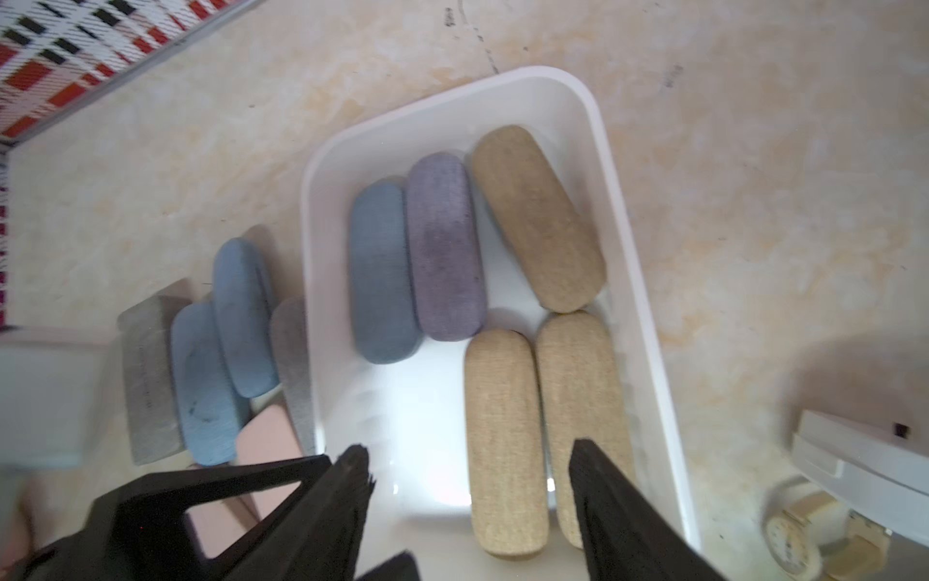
1. Is the white tray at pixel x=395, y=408 left or right of the robot hand?
left
2. How much more forward travel do the fingers need to be level with the white tray? Answer in inches. Round it. Just the number.
7
